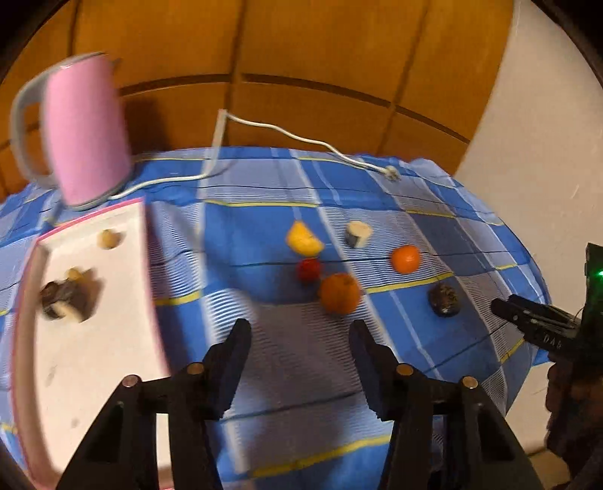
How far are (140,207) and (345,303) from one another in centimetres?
24.9

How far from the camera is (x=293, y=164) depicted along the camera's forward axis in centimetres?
40.9

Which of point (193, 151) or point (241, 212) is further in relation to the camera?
point (193, 151)

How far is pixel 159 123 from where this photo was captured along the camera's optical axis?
0.34 meters

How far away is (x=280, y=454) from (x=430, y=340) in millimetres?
186

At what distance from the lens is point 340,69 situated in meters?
0.36

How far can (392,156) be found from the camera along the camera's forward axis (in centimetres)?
56.1

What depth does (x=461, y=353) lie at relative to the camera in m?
0.20

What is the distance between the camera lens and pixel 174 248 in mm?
210

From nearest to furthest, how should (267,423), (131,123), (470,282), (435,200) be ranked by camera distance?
(267,423) < (470,282) < (131,123) < (435,200)

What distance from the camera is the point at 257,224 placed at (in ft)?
0.92

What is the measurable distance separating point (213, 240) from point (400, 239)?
10.16 inches

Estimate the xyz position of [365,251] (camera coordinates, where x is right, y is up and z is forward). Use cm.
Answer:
(8.5, 1.4, 29.3)

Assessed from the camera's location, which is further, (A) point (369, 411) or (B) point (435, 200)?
(B) point (435, 200)

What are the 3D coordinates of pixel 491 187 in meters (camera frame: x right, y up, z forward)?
(0.643, 0.251, 0.549)

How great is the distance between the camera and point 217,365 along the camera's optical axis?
0.247 feet

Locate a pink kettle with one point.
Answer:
(85, 132)

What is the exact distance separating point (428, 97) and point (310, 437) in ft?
2.35
